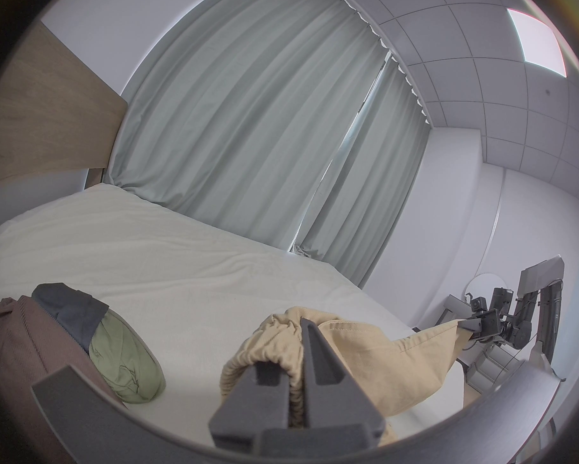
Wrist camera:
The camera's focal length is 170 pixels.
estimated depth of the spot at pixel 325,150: 1.23 m.
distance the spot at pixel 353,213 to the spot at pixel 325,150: 0.72 m.
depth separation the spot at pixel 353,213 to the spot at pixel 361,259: 0.25 m.
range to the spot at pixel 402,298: 1.70 m.
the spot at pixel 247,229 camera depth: 1.20 m.
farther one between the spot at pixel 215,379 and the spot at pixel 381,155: The spot at pixel 381,155.
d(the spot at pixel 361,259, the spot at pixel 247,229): 1.41 m.
